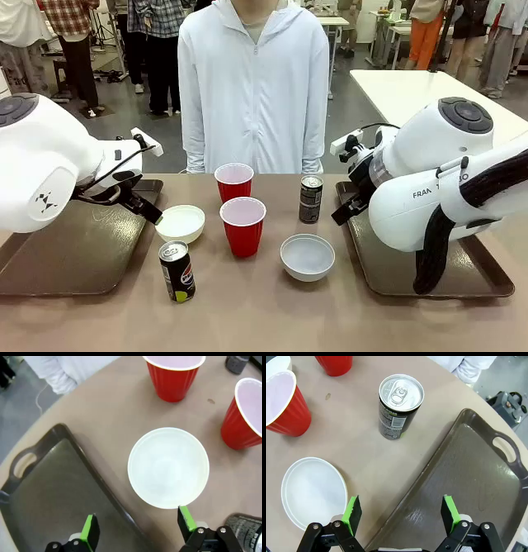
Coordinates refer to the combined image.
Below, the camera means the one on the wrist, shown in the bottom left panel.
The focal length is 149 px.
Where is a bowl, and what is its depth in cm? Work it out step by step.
Location: (168, 466)
Opposite edges: (139, 439), (197, 497)
Apparent size = sqrt((197 - 139)^2 + (497 - 439)^2) = 82 px
Real size ≈ 11.2 cm
Distance from the camera = focal length * real size / apparent size = 149 * 11.2 / 82 = 20.4 cm
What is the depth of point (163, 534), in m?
0.217
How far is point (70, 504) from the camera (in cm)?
24.9
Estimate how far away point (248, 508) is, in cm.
19.8
